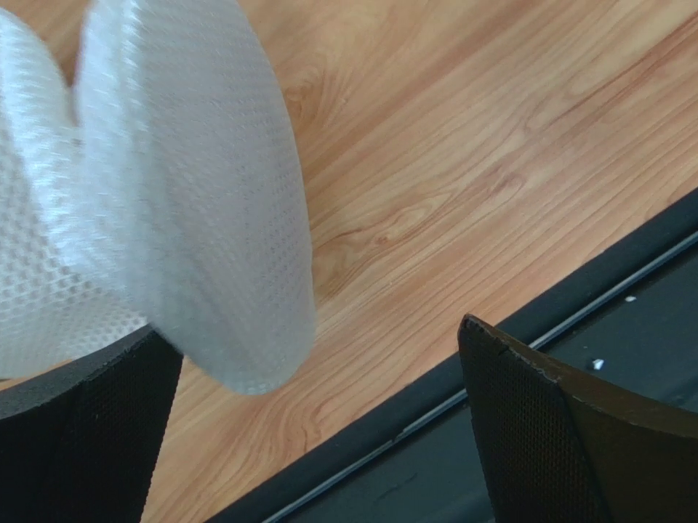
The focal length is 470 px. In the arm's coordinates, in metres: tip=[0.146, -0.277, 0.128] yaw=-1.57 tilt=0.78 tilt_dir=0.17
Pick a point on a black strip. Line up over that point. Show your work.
Black strip: at (616, 317)
Where the gripper would land: (355, 277)
Error right in the image ~ 0.137 m
Error up in the image ~ -0.017 m
Image right, in the arm's axes = (cos(yaw), sin(yaw)) = (cos(-1.57), sin(-1.57)) = (0.001, -1.000)
Image up, in the arm's axes = (-sin(yaw), cos(yaw)) = (1.000, 0.001)
Move = error right * image right + error up * image up = 0.137 * (0.001, -1.000) + (-0.017) * (1.000, 0.001) = (-0.017, -0.137) m
New position = tip + move = (0.146, -0.277) + (-0.017, -0.137) = (0.129, -0.414) m
Length of the move = sqrt((-0.017)**2 + (-0.137)**2) = 0.138 m
Lined up already (within 0.02 m)? 0.138 >= 0.02, so no
